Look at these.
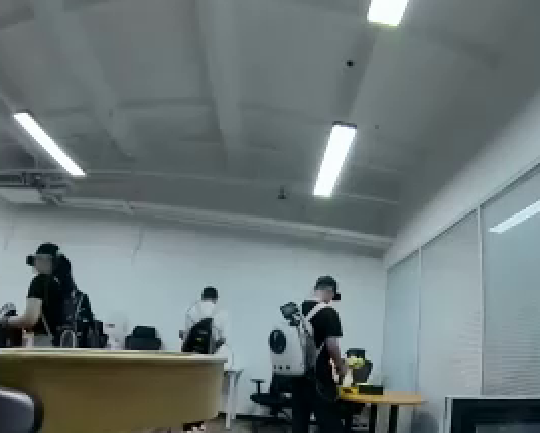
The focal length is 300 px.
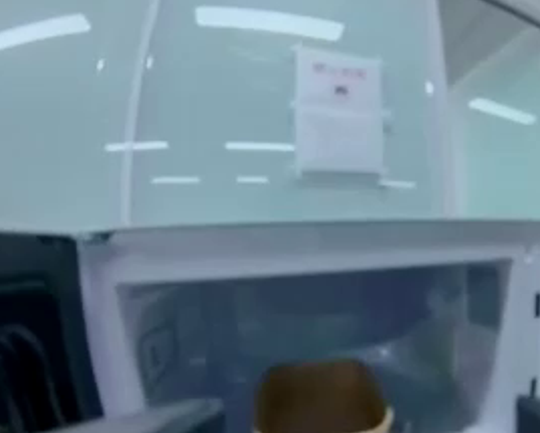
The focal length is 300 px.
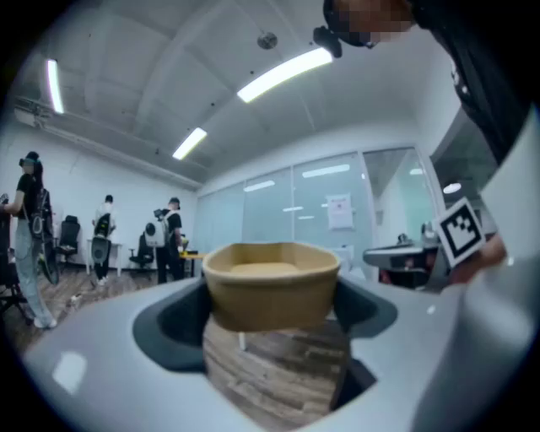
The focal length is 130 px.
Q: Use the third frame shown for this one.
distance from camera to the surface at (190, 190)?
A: Roughly 3.50 m
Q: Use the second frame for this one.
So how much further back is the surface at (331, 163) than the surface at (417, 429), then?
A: Roughly 0.77 m
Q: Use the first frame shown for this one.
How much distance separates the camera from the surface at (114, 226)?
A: Roughly 4.49 m
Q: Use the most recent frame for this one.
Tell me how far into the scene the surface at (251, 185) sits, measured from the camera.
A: Roughly 2.46 m
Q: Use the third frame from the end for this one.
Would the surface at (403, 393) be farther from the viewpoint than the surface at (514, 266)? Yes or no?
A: Yes
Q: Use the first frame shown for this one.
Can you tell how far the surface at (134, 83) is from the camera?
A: Roughly 3.41 m
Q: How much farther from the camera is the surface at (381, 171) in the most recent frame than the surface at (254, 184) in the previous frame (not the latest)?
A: 0.44 m
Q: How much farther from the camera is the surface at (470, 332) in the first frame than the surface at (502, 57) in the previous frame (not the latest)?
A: 0.59 m
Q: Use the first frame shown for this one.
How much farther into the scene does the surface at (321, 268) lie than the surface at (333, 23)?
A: Roughly 1.59 m
